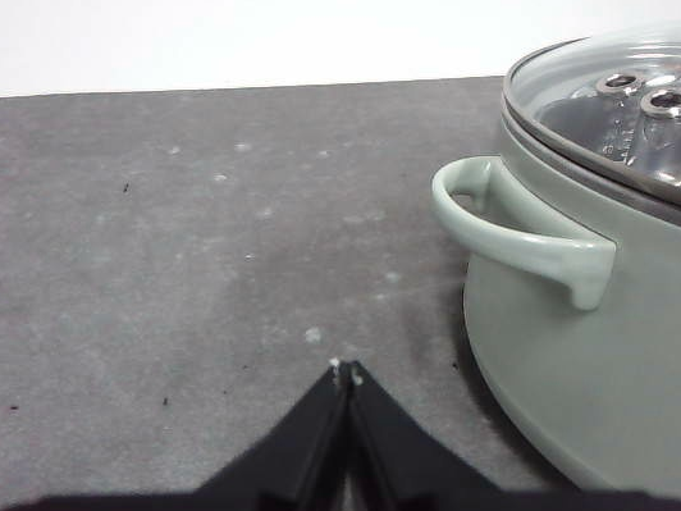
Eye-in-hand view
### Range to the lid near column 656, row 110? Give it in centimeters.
Approx. 29.9 centimeters.

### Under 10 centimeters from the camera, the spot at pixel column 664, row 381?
No.

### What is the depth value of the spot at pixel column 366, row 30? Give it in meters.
Approx. 0.722 meters.

